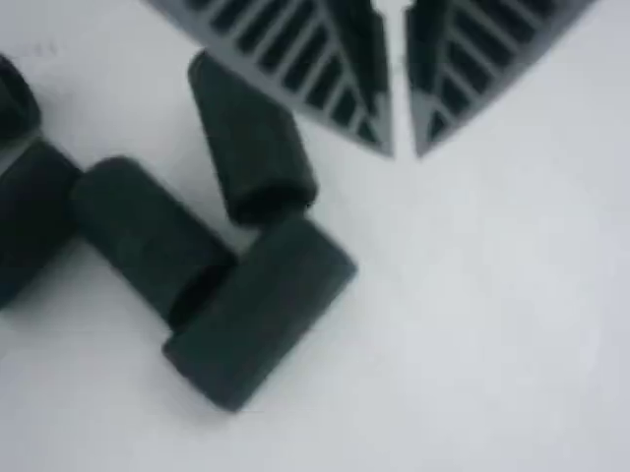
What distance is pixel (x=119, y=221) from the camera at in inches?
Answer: 5.9
